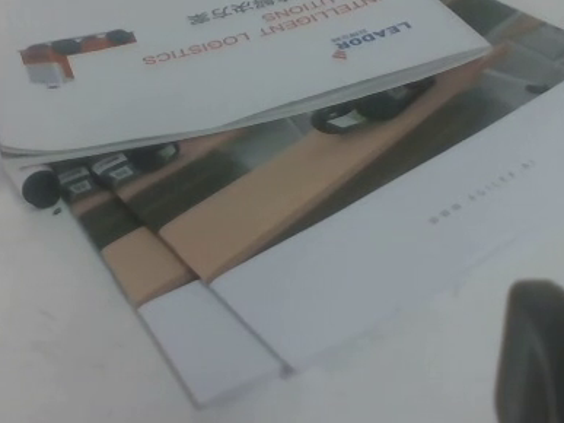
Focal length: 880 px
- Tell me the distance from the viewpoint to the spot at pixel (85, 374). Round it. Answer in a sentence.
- It's 11 inches away.
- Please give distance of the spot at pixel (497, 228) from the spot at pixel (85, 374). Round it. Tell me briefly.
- Just about 6 inches.
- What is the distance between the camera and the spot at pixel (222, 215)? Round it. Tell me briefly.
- Estimated at 13 inches.
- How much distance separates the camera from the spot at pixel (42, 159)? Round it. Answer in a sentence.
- The camera is 14 inches from the spot at pixel (42, 159).
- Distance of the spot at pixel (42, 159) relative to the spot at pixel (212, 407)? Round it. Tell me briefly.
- Just about 5 inches.
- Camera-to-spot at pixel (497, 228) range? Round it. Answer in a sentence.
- I'd estimate 12 inches.
